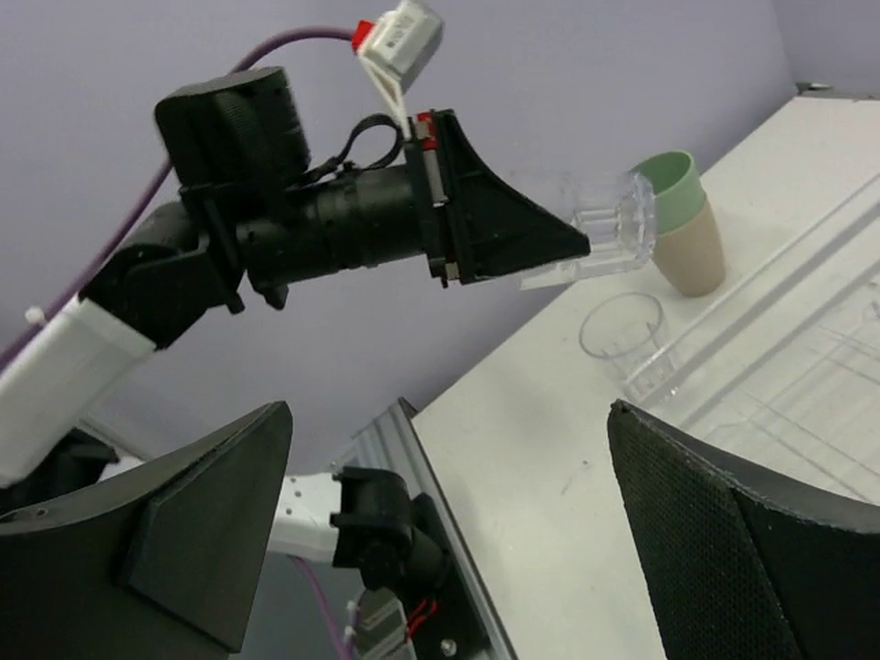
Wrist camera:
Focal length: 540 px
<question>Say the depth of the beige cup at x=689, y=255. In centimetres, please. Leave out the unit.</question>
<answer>55.5</answer>
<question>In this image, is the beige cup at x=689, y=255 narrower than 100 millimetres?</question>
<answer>Yes.</answer>
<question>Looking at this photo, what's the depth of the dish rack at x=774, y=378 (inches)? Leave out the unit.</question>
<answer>19.0</answer>
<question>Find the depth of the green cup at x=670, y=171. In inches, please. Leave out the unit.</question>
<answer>21.6</answer>
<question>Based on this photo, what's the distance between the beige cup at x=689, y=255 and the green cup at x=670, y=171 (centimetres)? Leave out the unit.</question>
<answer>8.8</answer>
